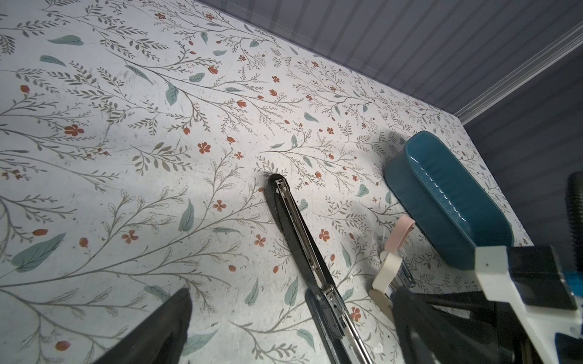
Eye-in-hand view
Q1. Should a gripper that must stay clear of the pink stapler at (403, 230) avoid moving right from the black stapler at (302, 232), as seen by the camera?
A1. Yes

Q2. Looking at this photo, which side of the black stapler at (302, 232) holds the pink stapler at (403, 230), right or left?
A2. Right

